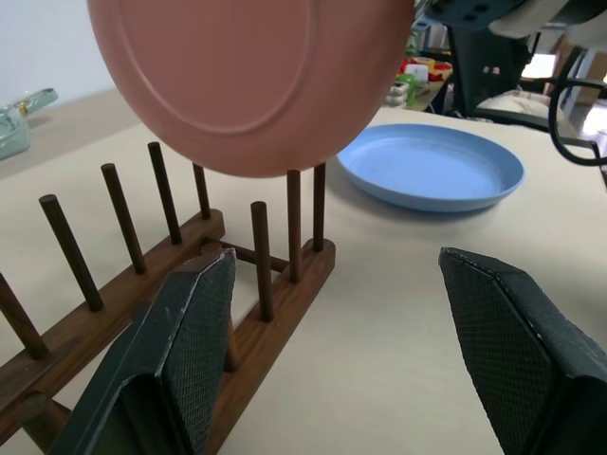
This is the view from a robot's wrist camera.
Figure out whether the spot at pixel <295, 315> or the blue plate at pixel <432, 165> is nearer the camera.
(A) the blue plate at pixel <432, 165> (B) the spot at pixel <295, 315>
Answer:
B
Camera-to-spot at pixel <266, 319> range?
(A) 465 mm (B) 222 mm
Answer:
B
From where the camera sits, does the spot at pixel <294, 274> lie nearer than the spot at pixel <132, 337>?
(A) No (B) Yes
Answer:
A
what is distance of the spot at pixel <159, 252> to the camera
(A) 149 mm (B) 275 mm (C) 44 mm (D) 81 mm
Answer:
B
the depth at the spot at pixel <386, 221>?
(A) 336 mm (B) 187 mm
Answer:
A
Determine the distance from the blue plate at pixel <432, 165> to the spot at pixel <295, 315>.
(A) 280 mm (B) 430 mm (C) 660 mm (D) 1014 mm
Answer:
A
